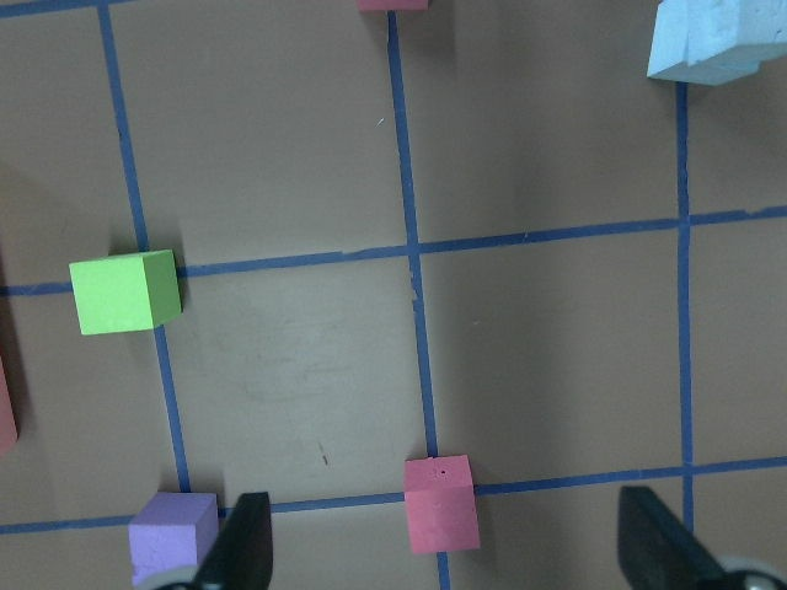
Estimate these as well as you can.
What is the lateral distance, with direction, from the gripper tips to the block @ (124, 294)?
23.2 centimetres to the left
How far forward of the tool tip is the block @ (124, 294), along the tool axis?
about 29.9 centimetres
